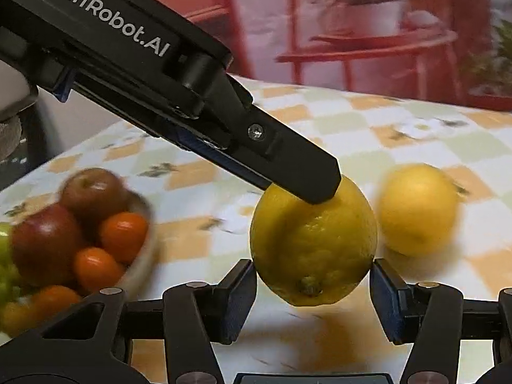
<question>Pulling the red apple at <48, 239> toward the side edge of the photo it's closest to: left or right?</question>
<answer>Left.</answer>
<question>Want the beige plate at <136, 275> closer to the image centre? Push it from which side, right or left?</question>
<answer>Left.</answer>
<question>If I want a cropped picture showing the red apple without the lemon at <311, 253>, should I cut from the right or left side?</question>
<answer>Right.</answer>
